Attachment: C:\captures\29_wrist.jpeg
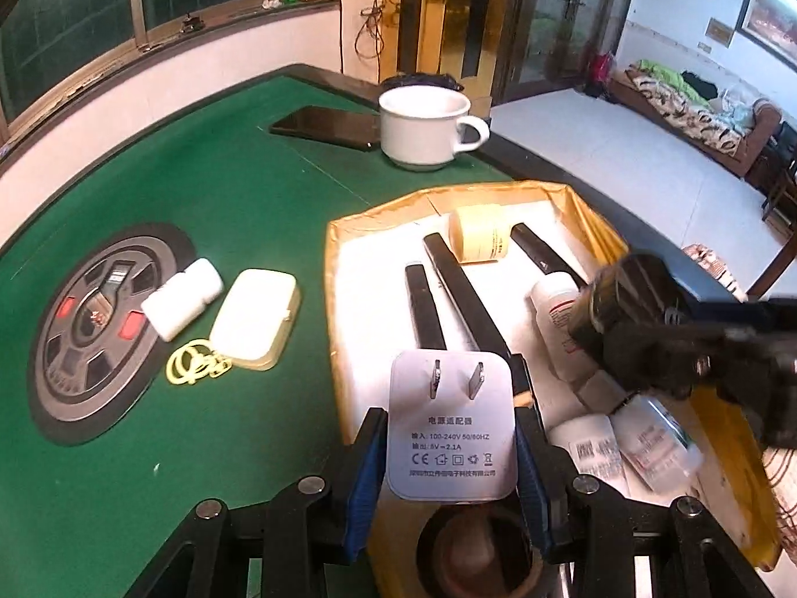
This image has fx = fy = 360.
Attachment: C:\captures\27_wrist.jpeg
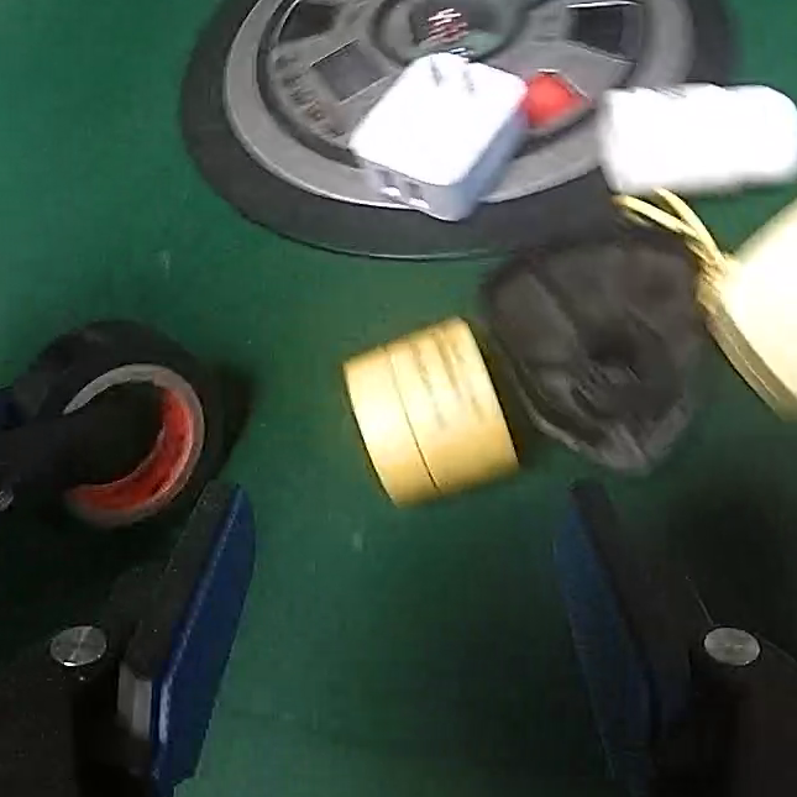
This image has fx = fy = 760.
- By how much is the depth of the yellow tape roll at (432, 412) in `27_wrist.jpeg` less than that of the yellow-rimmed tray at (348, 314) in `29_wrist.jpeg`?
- 4.0 cm
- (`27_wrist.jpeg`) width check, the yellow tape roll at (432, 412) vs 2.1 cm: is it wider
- Yes
